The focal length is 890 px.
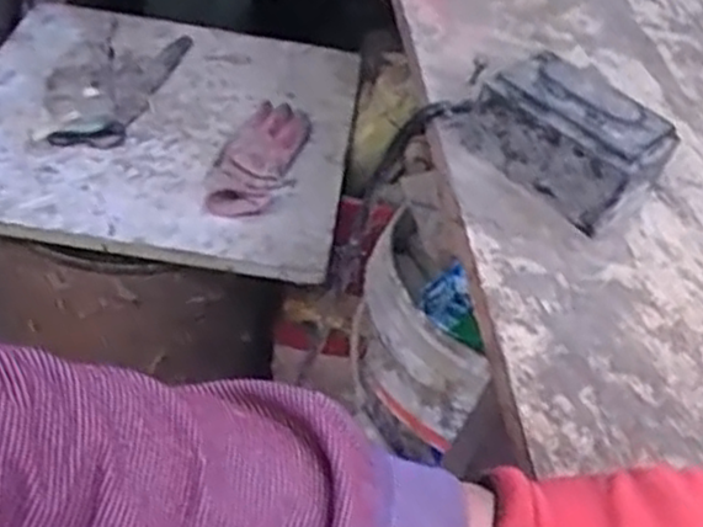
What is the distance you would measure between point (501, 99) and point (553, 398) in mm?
195

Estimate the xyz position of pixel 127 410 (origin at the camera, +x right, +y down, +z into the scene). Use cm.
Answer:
(-7.8, 5.1, 30.8)

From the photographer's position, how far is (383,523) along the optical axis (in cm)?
34.0

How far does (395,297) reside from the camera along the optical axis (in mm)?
794

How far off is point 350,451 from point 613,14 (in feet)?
1.892

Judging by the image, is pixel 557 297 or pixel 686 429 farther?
pixel 557 297

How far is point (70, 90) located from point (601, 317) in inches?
28.21

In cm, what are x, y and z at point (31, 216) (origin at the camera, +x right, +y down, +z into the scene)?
(-33.0, -4.9, 90.8)

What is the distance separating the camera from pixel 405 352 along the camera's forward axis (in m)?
0.782

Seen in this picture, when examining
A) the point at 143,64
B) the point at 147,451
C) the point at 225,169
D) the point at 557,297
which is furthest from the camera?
the point at 143,64

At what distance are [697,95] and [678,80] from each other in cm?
2.1

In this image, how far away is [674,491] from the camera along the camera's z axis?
37.9cm

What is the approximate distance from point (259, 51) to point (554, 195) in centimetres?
72.7

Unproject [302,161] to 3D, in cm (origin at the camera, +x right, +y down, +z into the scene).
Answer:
(-5.7, -11.8, 103.5)

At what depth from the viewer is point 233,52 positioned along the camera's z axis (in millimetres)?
1165

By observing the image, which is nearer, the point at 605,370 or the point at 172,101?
the point at 605,370

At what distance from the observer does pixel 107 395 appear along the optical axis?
1.014 feet

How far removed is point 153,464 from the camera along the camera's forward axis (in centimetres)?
30.4

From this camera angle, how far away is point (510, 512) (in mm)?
367

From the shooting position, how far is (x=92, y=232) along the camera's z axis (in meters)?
0.896

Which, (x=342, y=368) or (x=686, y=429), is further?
(x=342, y=368)

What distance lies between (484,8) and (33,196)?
19.71 inches

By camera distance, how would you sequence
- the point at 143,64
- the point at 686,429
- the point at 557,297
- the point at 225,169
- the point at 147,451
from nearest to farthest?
the point at 147,451, the point at 686,429, the point at 557,297, the point at 225,169, the point at 143,64
